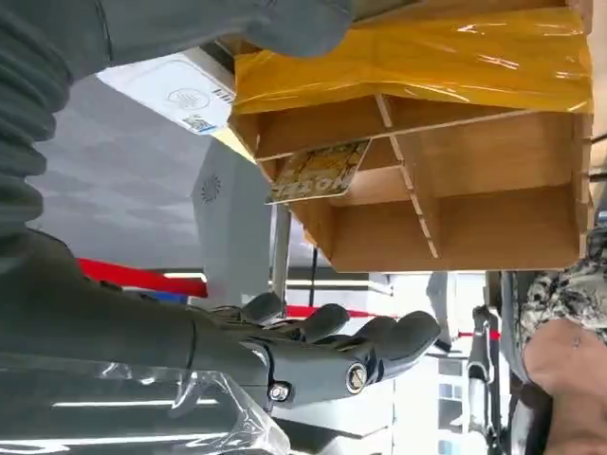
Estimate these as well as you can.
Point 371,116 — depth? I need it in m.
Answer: It's 0.242 metres away.
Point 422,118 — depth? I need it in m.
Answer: It's 0.223 metres away.
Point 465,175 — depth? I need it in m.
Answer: It's 0.314 metres away.
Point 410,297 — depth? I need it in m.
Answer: It's 5.984 metres away.
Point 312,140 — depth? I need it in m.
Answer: It's 0.259 metres away.
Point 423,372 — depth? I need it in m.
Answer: It's 6.027 metres away.
